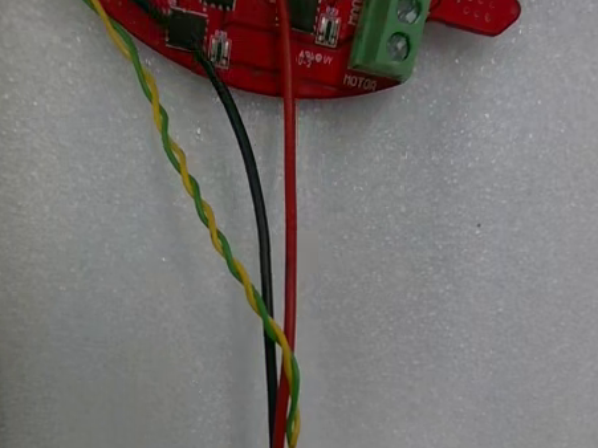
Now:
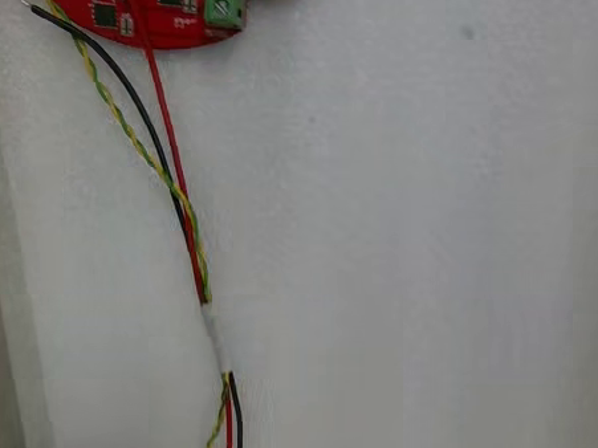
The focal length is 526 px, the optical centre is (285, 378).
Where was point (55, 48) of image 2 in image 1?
[94, 70]
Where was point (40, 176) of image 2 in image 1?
[43, 266]
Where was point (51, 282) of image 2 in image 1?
[39, 426]
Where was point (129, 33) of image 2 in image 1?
[221, 64]
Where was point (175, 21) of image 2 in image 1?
[299, 56]
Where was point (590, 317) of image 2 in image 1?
out of view
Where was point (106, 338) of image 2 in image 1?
out of view
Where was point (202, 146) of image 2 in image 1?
[308, 248]
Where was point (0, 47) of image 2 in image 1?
[3, 57]
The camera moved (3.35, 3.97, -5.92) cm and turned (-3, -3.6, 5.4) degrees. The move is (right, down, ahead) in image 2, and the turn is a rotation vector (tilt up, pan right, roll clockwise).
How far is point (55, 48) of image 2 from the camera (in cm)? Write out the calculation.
Same point in image 1: (94, 70)
Lens distortion: small
Without the rotation = (94, 70) rotated by (3, 3.6, -5.4) degrees = (96, 58)
Shift in x = 96 - 55 = 41 px
Pixels from centre = 96 - 285 = -189 px
Depth = (focal length * move right - pixels from centre * move ahead) / shift = (526 * 3.35 - (-189) * (-5.92)) / 41 = (1762.1 - 1118.88) / 41 = 643.22 / 41 = 15.7 cm
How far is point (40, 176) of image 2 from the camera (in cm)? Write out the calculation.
Same point in image 1: (43, 266)
Lens distortion: small
Without the rotation = (43, 266) rotated by (3, 3.6, -5.4) degrees = (69, 262)
Shift in y = 262 - 176 = 86 px
Pixels from centre = 262 - 378 = -116 px
Depth = (focal length * move down - pixels from centre * move ahead) / shift = (526 * 3.97 - (-116) * (-5.92)) / 86 = (2088.22 - 686.72) / 86 = 1401.5 / 86 = 16.3 cm
